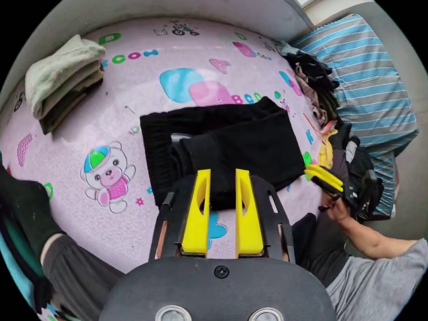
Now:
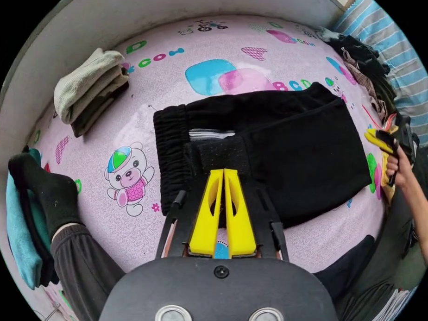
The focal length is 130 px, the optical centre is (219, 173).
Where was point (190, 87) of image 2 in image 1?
[164, 93]
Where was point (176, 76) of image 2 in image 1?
[151, 79]
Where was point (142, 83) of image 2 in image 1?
[117, 81]
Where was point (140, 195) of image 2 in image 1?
[123, 192]
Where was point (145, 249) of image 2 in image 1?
[133, 242]
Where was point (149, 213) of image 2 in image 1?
[133, 208]
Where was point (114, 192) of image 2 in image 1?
[94, 192]
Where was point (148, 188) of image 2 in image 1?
[131, 185]
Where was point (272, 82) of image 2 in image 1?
[231, 95]
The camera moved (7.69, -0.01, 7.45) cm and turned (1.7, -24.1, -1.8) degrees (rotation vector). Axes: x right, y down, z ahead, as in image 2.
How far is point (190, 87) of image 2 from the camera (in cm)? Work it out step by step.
Same point in image 1: (164, 93)
Lens distortion: too large to triangulate
Depth: about 33.0 cm
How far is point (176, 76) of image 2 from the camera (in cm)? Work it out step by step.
Same point in image 1: (151, 79)
Lens distortion: too large to triangulate
Depth: about 33.7 cm
